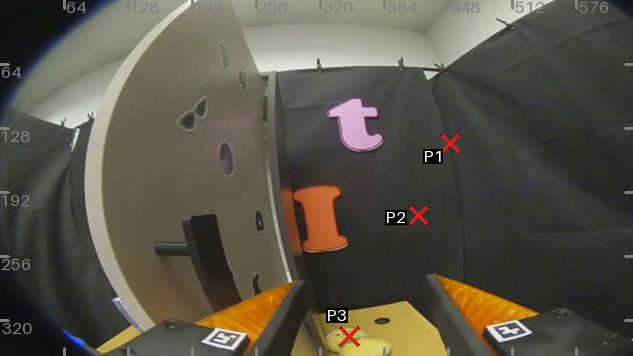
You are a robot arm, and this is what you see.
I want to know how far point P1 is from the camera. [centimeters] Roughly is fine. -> 101
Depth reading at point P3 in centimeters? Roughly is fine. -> 58
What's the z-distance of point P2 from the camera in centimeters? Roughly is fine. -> 94
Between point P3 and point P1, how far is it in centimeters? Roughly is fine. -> 96
